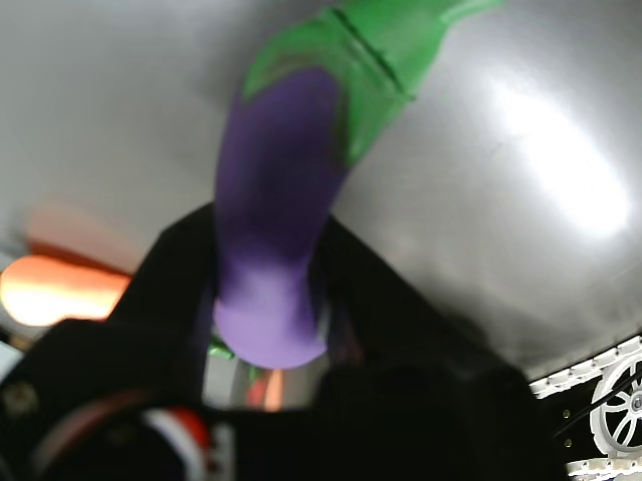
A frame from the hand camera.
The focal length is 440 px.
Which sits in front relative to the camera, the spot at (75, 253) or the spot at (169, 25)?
the spot at (169, 25)
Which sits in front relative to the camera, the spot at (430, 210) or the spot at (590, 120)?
the spot at (590, 120)
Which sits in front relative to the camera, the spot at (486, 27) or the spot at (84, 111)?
the spot at (486, 27)
